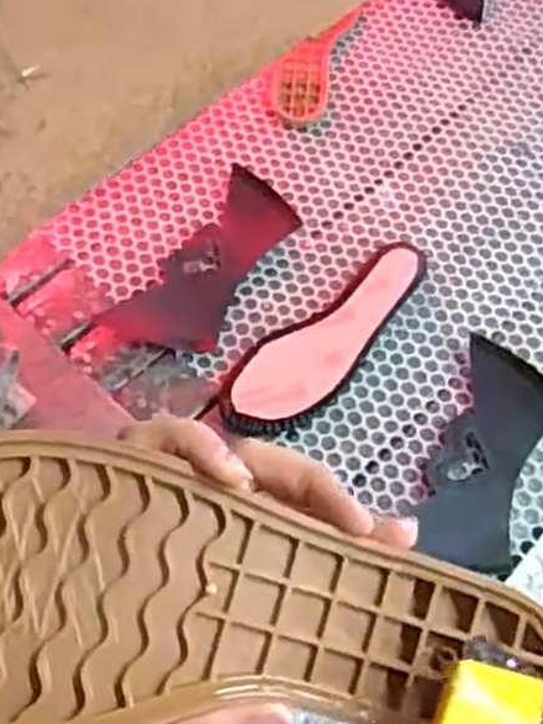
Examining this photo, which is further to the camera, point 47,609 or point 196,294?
point 196,294

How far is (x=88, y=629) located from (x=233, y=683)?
0.049m

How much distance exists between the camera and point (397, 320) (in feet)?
2.576

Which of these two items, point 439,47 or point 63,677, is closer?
point 63,677

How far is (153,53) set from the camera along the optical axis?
2.102 feet

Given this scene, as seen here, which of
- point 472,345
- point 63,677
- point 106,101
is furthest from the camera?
point 472,345

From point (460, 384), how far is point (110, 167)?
0.338 m

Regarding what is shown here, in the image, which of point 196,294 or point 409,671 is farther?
point 196,294

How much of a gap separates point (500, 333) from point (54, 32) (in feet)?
1.442

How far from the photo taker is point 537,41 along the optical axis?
0.964 metres

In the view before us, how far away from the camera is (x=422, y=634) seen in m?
0.306

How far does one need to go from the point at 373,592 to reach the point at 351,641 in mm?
17

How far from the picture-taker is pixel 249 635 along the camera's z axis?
290 mm

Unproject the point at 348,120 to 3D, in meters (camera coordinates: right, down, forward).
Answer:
(0.080, -0.251, 0.913)

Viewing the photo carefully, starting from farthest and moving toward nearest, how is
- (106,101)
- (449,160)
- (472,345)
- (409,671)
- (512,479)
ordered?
(449,160)
(472,345)
(512,479)
(106,101)
(409,671)

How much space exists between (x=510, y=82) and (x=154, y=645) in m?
0.817

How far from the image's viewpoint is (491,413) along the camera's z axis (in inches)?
28.96

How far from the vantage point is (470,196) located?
2.835 ft

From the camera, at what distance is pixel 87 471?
28.4 cm

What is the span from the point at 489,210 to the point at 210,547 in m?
0.646

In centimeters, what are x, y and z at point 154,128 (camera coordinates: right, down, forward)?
(-9.0, -18.1, 69.0)

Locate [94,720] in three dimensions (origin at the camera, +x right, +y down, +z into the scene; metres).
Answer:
(-0.051, 0.104, 0.270)

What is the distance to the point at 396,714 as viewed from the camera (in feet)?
0.993
